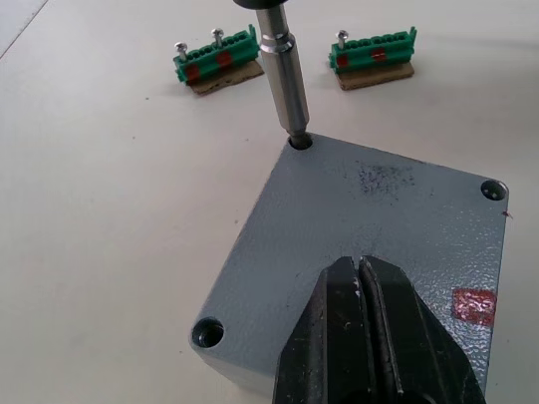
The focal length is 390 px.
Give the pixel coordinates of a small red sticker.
column 472, row 305

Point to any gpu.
No gpu in view, so I can't say.

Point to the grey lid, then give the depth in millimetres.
column 389, row 221, 113 millimetres

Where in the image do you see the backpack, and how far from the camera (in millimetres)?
I don't see the backpack anywhere in the frame.

